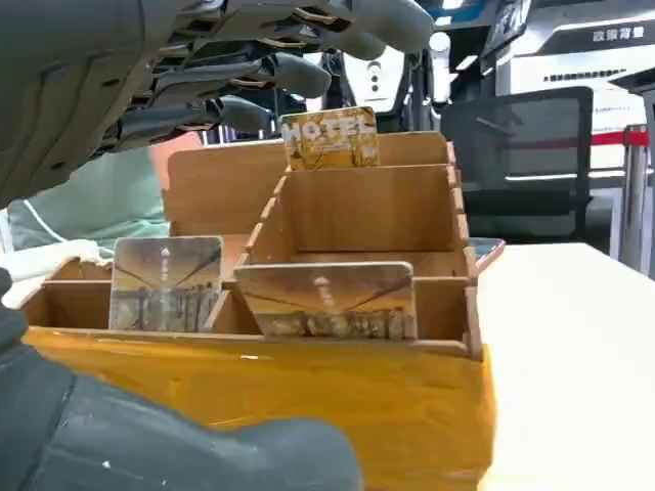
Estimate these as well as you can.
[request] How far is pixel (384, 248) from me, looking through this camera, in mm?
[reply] ~286 mm.
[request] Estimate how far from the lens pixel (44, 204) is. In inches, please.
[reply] ~32 in.
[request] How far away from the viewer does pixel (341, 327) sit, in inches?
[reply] ~6 in.
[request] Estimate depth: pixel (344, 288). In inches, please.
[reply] ~6 in.
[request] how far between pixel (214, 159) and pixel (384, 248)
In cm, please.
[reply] ~14 cm.
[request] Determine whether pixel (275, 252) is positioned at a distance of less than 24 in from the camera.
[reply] Yes.
